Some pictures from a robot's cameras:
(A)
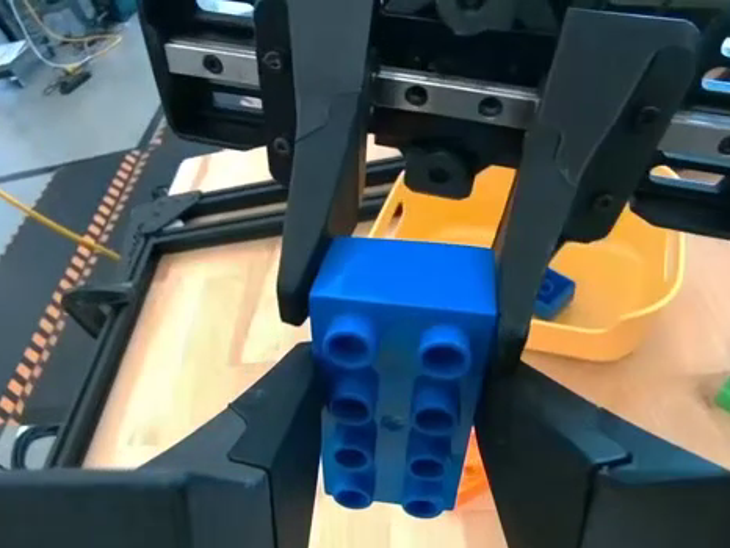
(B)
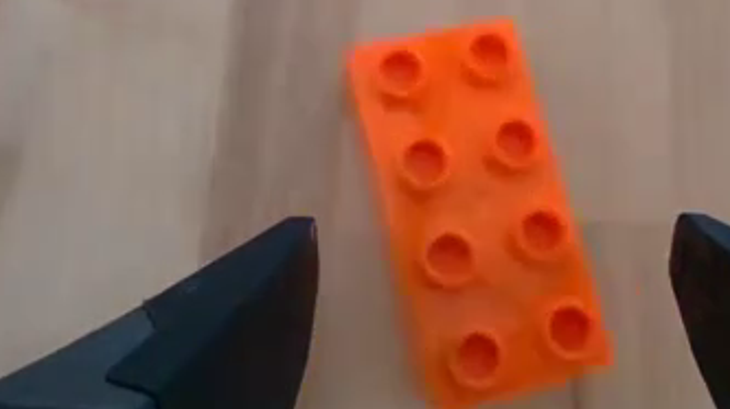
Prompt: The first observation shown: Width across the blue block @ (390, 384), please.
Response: In reality, the blue block @ (390, 384) is 3 centimeters wide.

